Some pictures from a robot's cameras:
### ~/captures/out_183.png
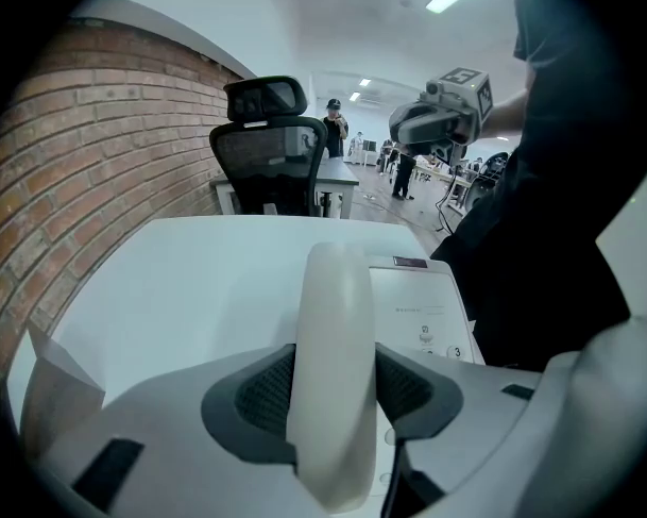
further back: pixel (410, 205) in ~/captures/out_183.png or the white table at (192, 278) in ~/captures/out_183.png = pixel (410, 205) in ~/captures/out_183.png
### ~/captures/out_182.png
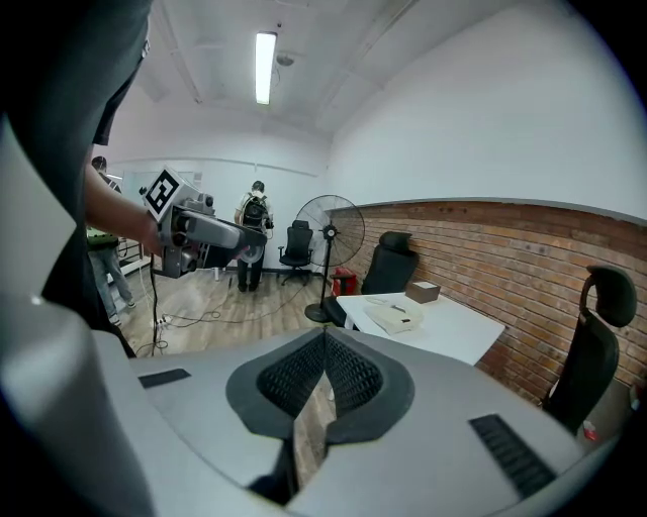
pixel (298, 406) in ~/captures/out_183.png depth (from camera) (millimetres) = 77
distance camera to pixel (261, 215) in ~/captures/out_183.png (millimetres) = 391
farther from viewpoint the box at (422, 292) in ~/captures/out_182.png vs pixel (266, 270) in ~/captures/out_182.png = pixel (266, 270) in ~/captures/out_182.png
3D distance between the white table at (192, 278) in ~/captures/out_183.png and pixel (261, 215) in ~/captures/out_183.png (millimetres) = 224
